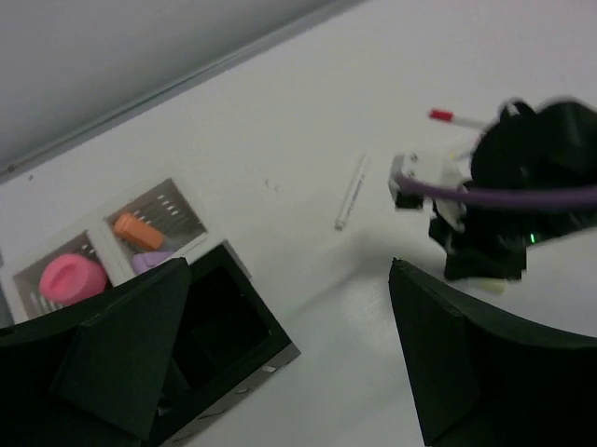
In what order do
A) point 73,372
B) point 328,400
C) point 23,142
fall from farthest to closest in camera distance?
point 23,142, point 328,400, point 73,372

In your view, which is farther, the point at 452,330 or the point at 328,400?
the point at 328,400

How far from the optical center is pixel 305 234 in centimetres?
46.3

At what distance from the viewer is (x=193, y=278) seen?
0.32 meters

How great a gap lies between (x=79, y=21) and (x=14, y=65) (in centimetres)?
10.4

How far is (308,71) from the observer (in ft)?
1.87

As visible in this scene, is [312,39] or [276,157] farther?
[312,39]

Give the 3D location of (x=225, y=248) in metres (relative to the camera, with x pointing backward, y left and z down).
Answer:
(-0.326, 0.068, 0.022)

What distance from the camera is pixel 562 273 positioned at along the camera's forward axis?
1.370 ft

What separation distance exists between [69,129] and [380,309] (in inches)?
21.83

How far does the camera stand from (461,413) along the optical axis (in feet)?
0.28

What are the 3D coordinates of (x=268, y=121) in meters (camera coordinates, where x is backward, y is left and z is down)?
(-0.537, 0.050, -0.151)

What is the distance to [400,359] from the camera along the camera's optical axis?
1.302 feet

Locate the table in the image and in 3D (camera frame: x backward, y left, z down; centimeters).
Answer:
[280,122], at (-53.4, 3.2, -14.9)

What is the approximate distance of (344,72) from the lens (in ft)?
1.84

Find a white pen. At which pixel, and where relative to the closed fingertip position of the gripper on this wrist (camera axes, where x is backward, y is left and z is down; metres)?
(351, 192), offset (-0.329, -0.071, -0.060)

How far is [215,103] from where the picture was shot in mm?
558

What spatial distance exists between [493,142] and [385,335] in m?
0.24

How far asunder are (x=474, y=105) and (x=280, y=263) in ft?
1.17
